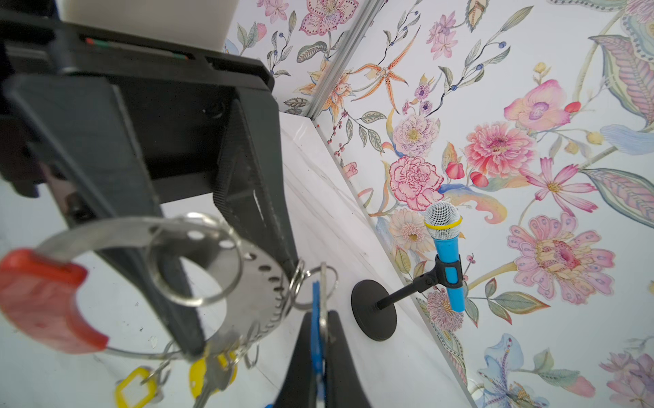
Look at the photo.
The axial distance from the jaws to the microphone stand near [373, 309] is 27 centimeters.
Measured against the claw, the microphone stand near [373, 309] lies right.
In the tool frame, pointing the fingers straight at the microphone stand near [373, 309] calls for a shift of 12 centimeters to the right and 34 centimeters down.
